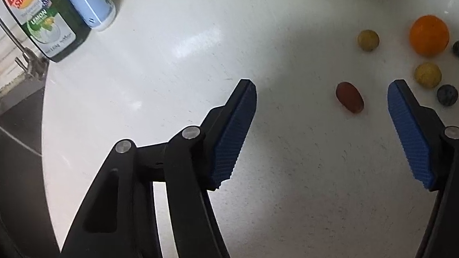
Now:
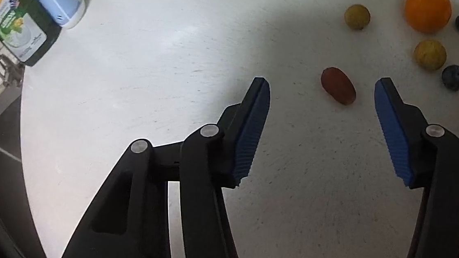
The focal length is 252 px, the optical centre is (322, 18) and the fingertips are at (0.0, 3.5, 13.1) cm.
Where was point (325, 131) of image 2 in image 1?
[337, 134]
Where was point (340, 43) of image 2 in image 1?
[352, 62]
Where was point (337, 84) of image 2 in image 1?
[349, 96]
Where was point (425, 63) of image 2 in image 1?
[423, 82]
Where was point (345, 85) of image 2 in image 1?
[355, 97]
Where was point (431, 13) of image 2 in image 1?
[431, 39]
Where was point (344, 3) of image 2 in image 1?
[358, 27]
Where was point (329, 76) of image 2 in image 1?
[342, 89]
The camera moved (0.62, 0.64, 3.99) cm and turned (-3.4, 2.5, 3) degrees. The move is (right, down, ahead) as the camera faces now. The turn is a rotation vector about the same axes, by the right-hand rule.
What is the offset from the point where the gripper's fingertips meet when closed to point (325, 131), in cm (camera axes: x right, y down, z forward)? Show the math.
Same point in image 1: (337, 134)
Lens distortion: too large to triangulate
Estimated depth ≈ 17.1 cm
Right of the camera ≈ 0.3 cm
Down from the camera ≈ 8.2 cm
Offset = (right, down, depth) − fingertips = (0.3, 8.2, 17.1) − (0.0, 3.5, 13.1) = (0.3, 4.7, 4.0) cm
Would the fingertips close on that exact spot? no
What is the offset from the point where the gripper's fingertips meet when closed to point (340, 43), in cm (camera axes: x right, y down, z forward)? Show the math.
Same point in image 1: (352, 62)
Lens distortion: small
Corrected for the turn = (352, 62) rotated by (3.4, -2.5, -3) degrees = (343, 45)
Disparity in x = 343 − 340 = 3 px, too small to triangulate
Estimated depth ≈ 22.0 cm
Right of the camera = (x − centre x) × depth ÷ focal length = (340 − 322) × 22.0 ÷ 252 = 1.6 cm
Down from the camera = (y − centre y) × depth ÷ focal length = (43 − 18) × 22.0 ÷ 252 = 2.2 cm
Offset = (right, down, depth) − fingertips = (1.6, 2.2, 22.0) − (0.0, 3.5, 13.1) = (1.6, -1.3, 8.9) cm
Would the fingertips close on that exact spot? no
